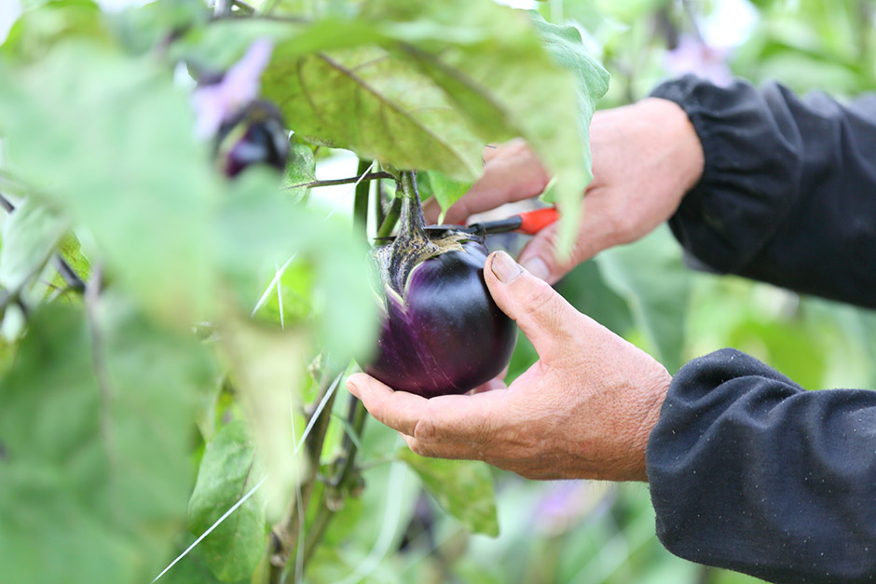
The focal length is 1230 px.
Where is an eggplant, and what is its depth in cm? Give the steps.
Position in the image: (437, 308)
Edges: (411, 172), (452, 392)
Span in pixels = sqrt((452 - 411)^2 + (392 - 172)^2) = 224 px
True span ≈ 12.5 cm
Depth = focal length * true span / span in pixels = 1230 * 12.5 / 224 = 68.6 cm
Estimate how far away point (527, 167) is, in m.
0.94
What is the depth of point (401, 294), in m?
0.68
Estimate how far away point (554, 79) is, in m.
0.50
